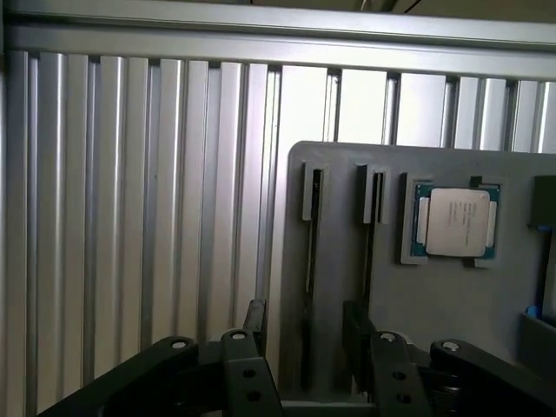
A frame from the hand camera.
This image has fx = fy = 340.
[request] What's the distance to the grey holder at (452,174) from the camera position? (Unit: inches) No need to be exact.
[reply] Relative to the camera, the grey holder at (452,174) sits at a depth of 9 inches.
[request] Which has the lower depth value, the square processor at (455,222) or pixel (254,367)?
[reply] Of pixel (254,367) and the square processor at (455,222), the one nearer the lens is pixel (254,367).
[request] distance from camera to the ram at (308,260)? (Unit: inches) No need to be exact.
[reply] From the look of it, the ram at (308,260) is 9 inches from the camera.
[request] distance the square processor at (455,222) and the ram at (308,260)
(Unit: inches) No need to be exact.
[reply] Between the square processor at (455,222) and the ram at (308,260), the distance is 4 inches.
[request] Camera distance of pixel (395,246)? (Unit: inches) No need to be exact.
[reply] Seen from the camera, pixel (395,246) lies at a depth of 9 inches.
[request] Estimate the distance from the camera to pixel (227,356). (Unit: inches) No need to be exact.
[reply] Along the camera's viewing axis, pixel (227,356) is 4 inches out.
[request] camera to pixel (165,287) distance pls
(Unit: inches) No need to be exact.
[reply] The depth at pixel (165,287) is 9 inches.
